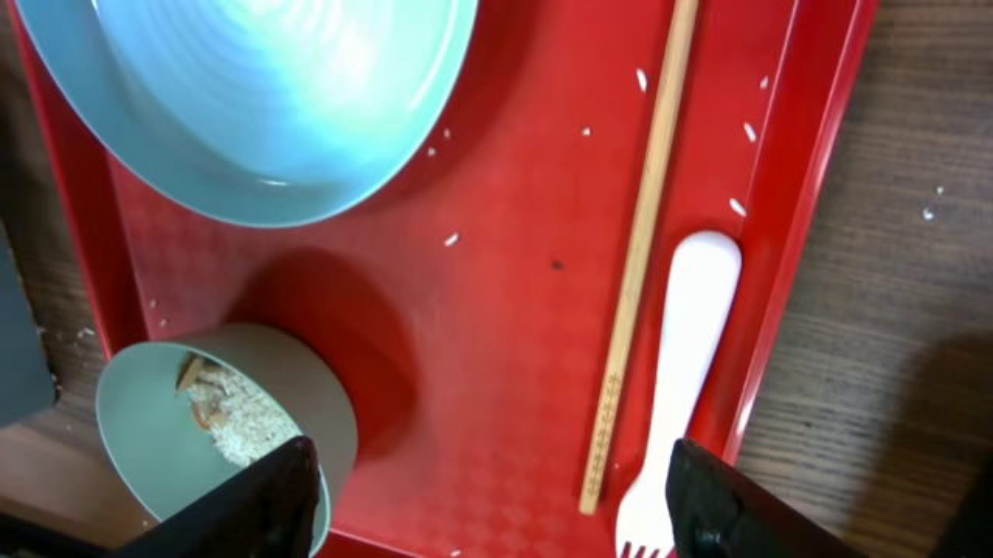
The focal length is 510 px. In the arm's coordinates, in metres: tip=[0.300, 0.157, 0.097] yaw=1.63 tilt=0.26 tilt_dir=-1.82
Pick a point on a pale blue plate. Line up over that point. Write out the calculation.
Pale blue plate: pixel (259, 101)
Going straight down, the gripper lands at: (561, 278)
Error right in the image ≈ -0.123 m
Error up in the image ≈ 0.062 m
Image right, in the arm's axes = (cos(yaw), sin(yaw)) = (cos(1.63), sin(1.63)) = (-0.059, 0.998)
Image up, in the arm's axes = (-sin(yaw), cos(yaw)) = (-0.998, -0.059)
Move = error right × image right + error up × image up = -0.123 × (-0.059, 0.998) + 0.062 × (-0.998, -0.059) = (-0.055, -0.126) m
New position = tip + move = (0.300, 0.157) + (-0.055, -0.126) = (0.245, 0.031) m
Distance to move = √((-0.055)² + (-0.126)²) = 0.137 m
Lined up before moving (within 0.02 m)? 0.137 ≥ 0.02, so no
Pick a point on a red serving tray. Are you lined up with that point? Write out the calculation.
Red serving tray: pixel (456, 330)
Going straight down, the gripper lands at: (561, 278)
Error right in the image ≈ -0.043 m
Error up in the image ≈ -0.029 m
Image right, in the arm's axes = (cos(yaw), sin(yaw)) = (cos(1.63), sin(1.63)) = (-0.059, 0.998)
Image up, in the arm's axes = (-sin(yaw), cos(yaw)) = (-0.998, -0.059)
Move = error right × image right + error up × image up = -0.043 × (-0.059, 0.998) + (-0.029) × (-0.998, -0.059) = (0.031, -0.041) m
New position = tip + move = (0.300, 0.157) + (0.031, -0.041) = (0.331, 0.116) m
Distance to move = √(0.031² + (-0.041)²) = 0.051 m
Lined up (within 0.02 m)? 0.051 ≥ 0.02, so no
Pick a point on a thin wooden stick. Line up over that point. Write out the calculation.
Thin wooden stick: pixel (674, 93)
Going straight down, the gripper lands at: (561, 278)
Error right in the image ≈ 0.032 m
Error up in the image ≈ 0.066 m
Image right, in the arm's axes = (cos(yaw), sin(yaw)) = (cos(1.63), sin(1.63)) = (-0.059, 0.998)
Image up, in the arm's axes = (-sin(yaw), cos(yaw)) = (-0.998, -0.059)
Move = error right × image right + error up × image up = 0.032 × (-0.059, 0.998) + 0.066 × (-0.998, -0.059) = (-0.068, 0.028) m
New position = tip + move = (0.300, 0.157) + (-0.068, 0.028) = (0.232, 0.185) m
Distance to move = √((-0.068)² + 0.028²) = 0.074 m
Lined up before moving (within 0.02 m)? 0.074 ≥ 0.02, so no
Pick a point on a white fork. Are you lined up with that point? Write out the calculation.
White fork: pixel (705, 272)
Going straight down, the gripper lands at: (561, 278)
Error right in the image ≈ 0.049 m
Error up in the image ≈ 0.009 m
Image right, in the arm's axes = (cos(yaw), sin(yaw)) = (cos(1.63), sin(1.63)) = (-0.059, 0.998)
Image up, in the arm's axes = (-sin(yaw), cos(yaw)) = (-0.998, -0.059)
Move = error right × image right + error up × image up = 0.049 × (-0.059, 0.998) + 0.009 × (-0.998, -0.059) = (-0.012, 0.048) m
New position = tip + move = (0.300, 0.157) + (-0.012, 0.048) = (0.288, 0.205) m
Distance to move = √((-0.012)² + 0.048²) = 0.049 m
Lined up (within 0.02 m)? 0.049 ≥ 0.02, so no
